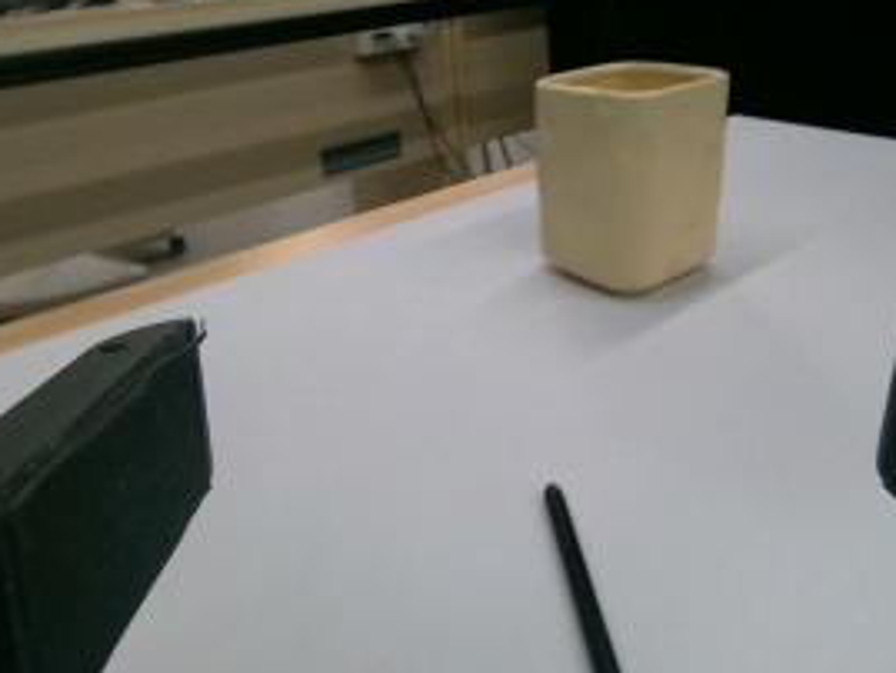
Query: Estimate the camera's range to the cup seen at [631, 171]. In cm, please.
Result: The depth is 35.7 cm.
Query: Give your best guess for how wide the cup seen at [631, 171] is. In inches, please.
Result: It's about 3.8 in across.
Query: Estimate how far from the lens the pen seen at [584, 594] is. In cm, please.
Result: Approximately 21.7 cm.
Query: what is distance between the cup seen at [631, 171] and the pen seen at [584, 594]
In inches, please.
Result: My estimate is 8.4 in.
